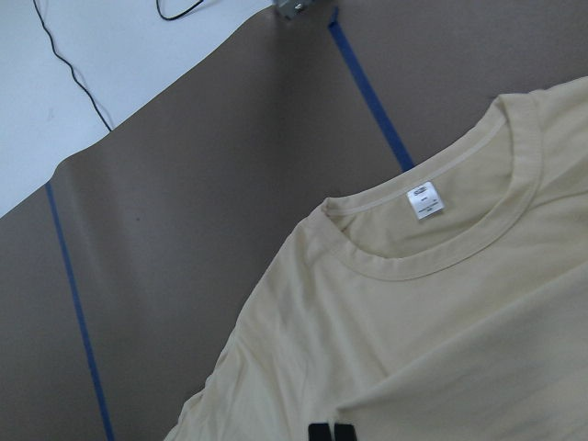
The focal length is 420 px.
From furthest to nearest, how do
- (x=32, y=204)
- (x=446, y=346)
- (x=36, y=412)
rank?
(x=32, y=204)
(x=36, y=412)
(x=446, y=346)

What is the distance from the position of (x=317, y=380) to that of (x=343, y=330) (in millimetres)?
48

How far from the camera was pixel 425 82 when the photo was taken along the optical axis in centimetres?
34.3

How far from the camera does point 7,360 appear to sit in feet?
1.760

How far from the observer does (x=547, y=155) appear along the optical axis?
30.0 cm

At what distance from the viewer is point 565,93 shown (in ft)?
0.976

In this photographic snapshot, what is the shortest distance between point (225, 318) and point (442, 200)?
222 millimetres

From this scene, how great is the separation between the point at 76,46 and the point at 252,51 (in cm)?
44.7

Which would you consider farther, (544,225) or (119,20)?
(119,20)

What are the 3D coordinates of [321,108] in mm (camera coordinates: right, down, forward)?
(23, -99, 382)

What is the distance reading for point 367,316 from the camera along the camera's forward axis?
0.342 meters

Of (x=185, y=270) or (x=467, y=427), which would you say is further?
(x=185, y=270)

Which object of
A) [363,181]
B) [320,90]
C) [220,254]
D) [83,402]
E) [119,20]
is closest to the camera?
[363,181]

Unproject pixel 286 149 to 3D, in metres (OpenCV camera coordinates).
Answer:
(-0.008, -0.065, 0.393)

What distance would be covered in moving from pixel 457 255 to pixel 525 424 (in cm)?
11.7

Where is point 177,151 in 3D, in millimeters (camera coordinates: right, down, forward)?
(-124, -72, 450)

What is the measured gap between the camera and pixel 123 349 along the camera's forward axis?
453mm

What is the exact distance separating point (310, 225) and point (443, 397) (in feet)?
0.576

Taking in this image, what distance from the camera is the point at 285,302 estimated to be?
377mm

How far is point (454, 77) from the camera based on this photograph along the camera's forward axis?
13.15 inches

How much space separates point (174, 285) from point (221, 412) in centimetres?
13.1

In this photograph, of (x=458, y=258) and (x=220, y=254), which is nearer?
(x=458, y=258)

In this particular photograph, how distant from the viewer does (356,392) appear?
0.338 meters
